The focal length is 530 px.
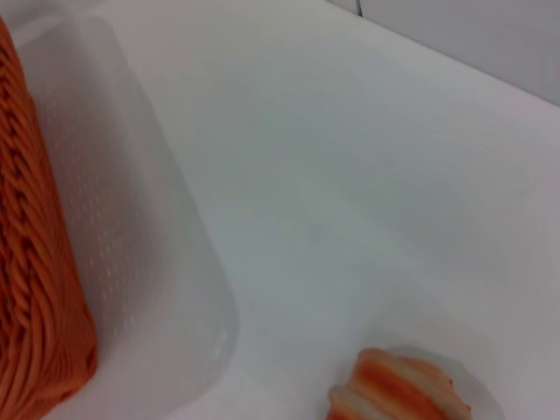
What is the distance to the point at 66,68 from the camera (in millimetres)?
373

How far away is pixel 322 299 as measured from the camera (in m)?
0.252

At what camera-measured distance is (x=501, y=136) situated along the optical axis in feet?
0.869

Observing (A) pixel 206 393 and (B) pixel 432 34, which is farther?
(B) pixel 432 34

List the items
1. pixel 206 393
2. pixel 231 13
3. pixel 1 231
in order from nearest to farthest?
pixel 1 231
pixel 206 393
pixel 231 13

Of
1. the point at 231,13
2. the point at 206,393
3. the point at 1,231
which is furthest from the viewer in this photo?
the point at 231,13

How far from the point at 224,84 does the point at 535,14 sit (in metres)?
0.175

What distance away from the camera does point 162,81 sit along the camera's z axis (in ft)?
1.127

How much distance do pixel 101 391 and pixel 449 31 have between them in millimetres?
254

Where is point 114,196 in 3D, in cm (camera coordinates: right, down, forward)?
(-10.1, -0.9, 31.2)

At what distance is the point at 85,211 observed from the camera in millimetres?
312

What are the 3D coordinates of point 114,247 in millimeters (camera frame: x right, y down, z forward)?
(-96, 20, 296)

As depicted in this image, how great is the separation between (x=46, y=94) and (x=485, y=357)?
318 mm

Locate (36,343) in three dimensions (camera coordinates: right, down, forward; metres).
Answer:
(-0.083, 0.044, 0.177)

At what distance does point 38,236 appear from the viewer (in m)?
0.199

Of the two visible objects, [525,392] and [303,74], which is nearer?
[525,392]

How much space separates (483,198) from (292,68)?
0.138 m

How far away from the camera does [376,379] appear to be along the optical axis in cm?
20.1

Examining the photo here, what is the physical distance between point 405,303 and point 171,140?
0.555ft

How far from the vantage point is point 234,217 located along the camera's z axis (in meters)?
0.284

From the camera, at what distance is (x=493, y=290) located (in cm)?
23.4

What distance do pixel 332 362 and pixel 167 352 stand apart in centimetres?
8.2
